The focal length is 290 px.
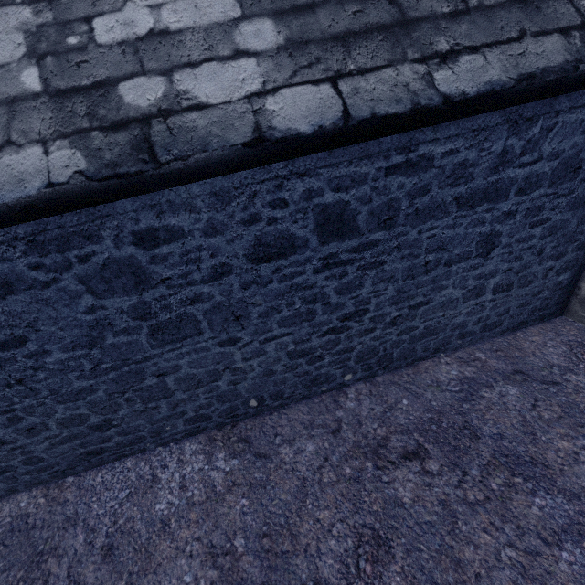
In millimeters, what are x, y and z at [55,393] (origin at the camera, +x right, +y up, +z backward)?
(-2154, -917, -2656)

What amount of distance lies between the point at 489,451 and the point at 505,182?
250 cm

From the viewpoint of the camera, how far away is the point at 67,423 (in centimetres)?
288

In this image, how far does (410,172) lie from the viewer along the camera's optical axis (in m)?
2.34

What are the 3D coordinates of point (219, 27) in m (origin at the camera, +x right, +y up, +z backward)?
(-0.50, 1.82, -2.01)

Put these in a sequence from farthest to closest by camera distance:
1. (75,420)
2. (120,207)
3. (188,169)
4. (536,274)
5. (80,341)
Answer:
(536,274) → (75,420) → (80,341) → (120,207) → (188,169)

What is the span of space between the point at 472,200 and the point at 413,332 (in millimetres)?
1513

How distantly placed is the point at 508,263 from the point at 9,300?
14.9 ft

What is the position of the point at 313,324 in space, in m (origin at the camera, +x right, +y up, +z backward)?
(0.22, -0.33, -2.96)

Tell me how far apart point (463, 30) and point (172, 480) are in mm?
4684

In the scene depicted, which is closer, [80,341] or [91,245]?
[91,245]

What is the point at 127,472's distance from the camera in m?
3.23

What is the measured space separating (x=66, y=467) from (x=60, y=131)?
11.2 feet

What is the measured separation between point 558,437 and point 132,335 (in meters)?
4.05

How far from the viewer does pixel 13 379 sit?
8.14 ft

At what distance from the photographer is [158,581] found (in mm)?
2426

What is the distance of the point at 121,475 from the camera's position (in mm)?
3205

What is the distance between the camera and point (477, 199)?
2635 millimetres

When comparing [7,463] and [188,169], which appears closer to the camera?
[188,169]

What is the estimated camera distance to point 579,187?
2.85m

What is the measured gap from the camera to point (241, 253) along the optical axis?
2.37m

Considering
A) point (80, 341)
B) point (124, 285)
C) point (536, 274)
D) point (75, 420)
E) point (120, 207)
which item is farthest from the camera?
point (536, 274)

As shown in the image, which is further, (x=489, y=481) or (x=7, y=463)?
(x=7, y=463)
